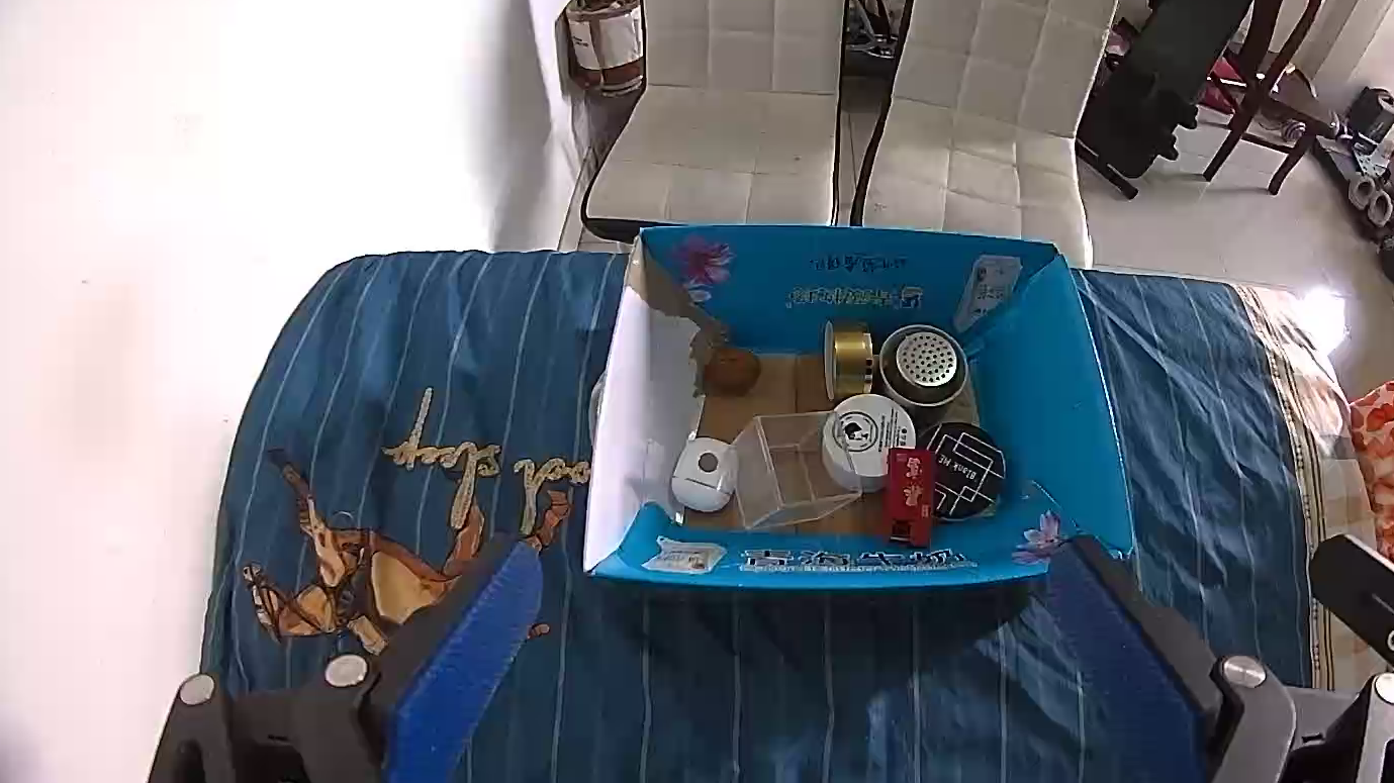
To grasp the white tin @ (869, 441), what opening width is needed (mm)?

I'd estimate 73 mm.

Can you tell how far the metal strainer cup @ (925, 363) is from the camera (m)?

Roughly 0.463 m.

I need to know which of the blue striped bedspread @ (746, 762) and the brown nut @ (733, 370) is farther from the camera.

I'd go with the brown nut.

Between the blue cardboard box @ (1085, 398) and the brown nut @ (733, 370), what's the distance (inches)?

About 10.6 in, straight-line.

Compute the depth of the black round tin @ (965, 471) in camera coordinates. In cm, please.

45.1 cm, roughly.

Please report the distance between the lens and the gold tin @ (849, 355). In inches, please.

Maybe 18.2 in.

